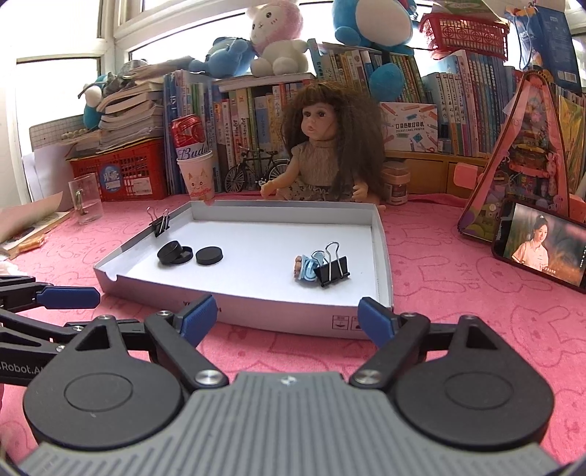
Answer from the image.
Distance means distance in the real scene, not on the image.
distance point [222, 122] to point [229, 92] = 7.1 cm
point [229, 92] camera distance = 53.7 cm
point [378, 230] distance to camera = 30.9 cm
spatial distance point [104, 98] to point [280, 61] = 55.1 cm
depth of point [104, 98] = 60.6 cm
measured depth of point [280, 61] = 49.7 cm
